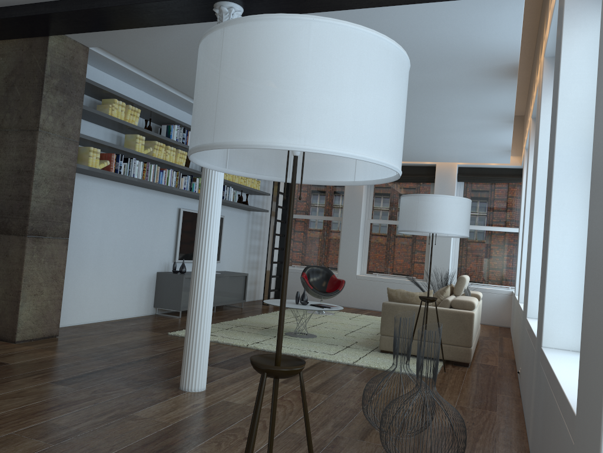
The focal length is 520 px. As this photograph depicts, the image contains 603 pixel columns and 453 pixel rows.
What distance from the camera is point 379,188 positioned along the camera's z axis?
434 inches

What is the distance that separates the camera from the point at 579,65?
293 cm

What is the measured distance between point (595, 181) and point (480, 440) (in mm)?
2335

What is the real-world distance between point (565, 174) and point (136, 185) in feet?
17.4

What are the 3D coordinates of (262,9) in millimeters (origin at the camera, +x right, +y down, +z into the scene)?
(-298, -1654, 3980)

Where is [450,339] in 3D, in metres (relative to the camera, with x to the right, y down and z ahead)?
(1.61, 1.22, 5.64)

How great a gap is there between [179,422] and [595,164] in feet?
8.70

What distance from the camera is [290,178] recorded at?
81.6 inches

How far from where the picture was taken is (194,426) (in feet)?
10.2

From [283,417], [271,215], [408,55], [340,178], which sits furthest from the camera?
[271,215]

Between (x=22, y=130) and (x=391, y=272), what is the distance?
757 centimetres

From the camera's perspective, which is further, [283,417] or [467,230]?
[467,230]

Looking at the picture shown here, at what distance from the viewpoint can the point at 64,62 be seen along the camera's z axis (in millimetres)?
5159

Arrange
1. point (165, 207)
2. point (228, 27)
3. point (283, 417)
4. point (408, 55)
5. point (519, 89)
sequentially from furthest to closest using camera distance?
point (519, 89) → point (165, 207) → point (408, 55) → point (283, 417) → point (228, 27)

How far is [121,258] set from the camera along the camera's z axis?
6718mm

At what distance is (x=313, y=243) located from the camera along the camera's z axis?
450 inches

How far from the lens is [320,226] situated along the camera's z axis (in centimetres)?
1139

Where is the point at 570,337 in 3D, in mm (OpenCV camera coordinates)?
(1465, 602, 2847)

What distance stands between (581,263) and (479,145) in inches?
231

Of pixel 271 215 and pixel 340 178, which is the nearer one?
pixel 340 178

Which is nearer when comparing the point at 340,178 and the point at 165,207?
the point at 340,178

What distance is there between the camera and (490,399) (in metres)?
4.34

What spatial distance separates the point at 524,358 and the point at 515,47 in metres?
2.66
